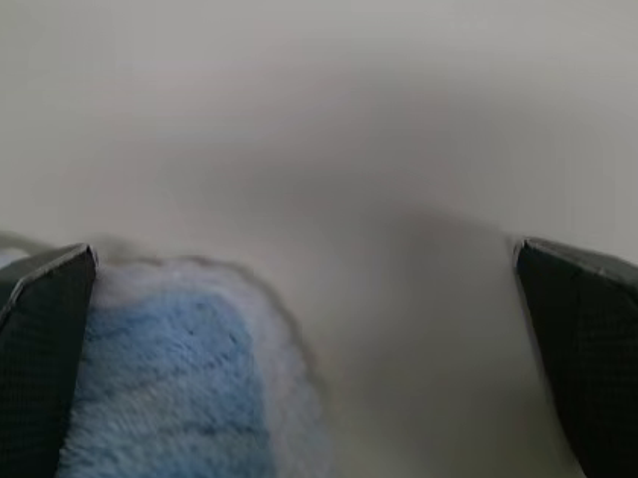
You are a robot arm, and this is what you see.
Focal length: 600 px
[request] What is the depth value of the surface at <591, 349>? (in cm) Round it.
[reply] 8 cm
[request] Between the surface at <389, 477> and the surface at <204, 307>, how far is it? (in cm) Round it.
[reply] 4 cm
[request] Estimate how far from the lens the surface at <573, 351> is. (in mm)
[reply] 85 mm
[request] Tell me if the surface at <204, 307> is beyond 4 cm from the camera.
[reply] yep
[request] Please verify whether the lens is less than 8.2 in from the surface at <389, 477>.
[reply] yep
